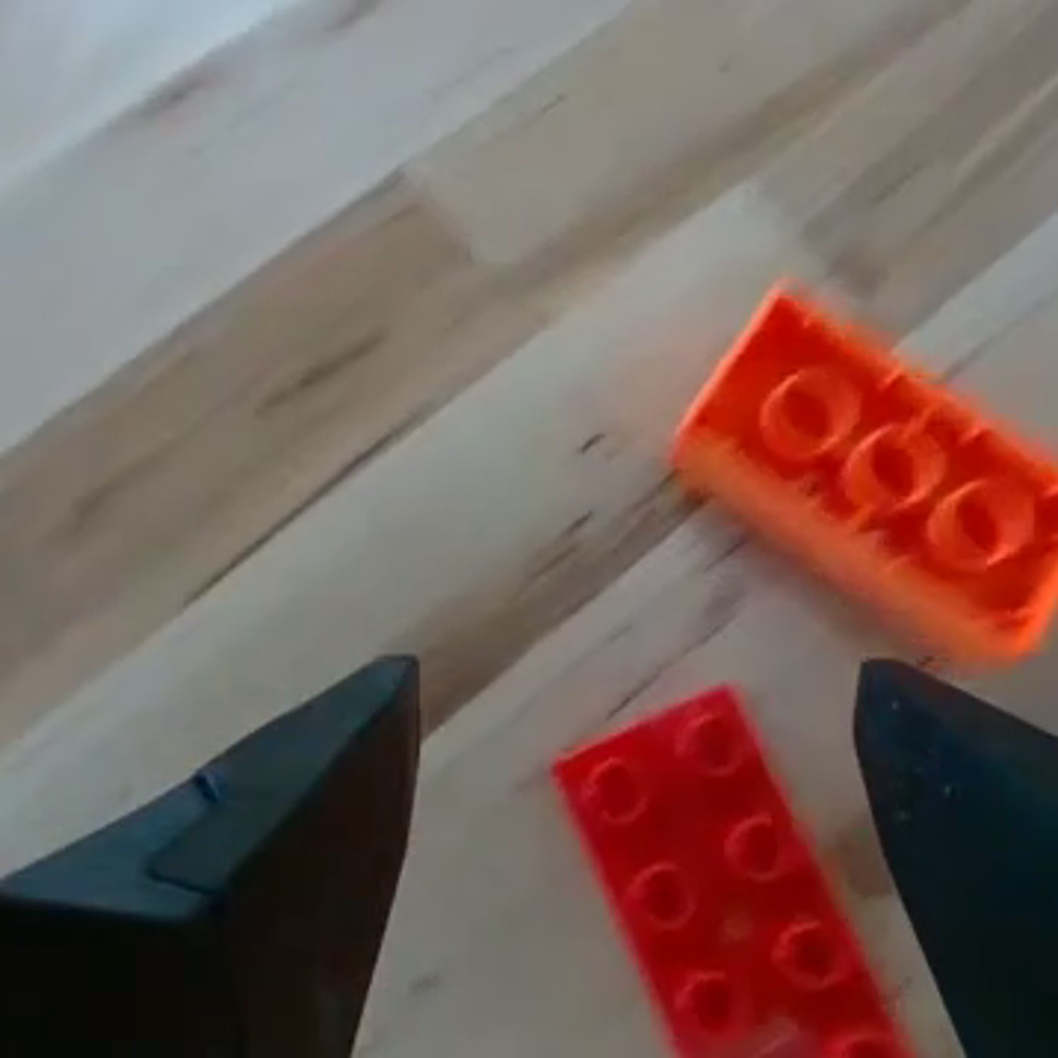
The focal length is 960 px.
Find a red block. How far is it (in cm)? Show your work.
Position in the image: (743, 941)
Edges: (632, 955), (818, 870)
Size in the image = sqrt((818 - 632)^2 + (955 - 870)^2) = 205 px
Actual size ≈ 2.9 cm
Distance from the camera = focal length * actual size / size in the image = 960 * 2.9 / 205 = 13.6 cm
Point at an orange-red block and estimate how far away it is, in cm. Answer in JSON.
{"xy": [938, 518], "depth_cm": 15.0}
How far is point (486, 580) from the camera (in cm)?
16.8
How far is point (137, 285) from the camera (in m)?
0.178
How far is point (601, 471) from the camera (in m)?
0.173
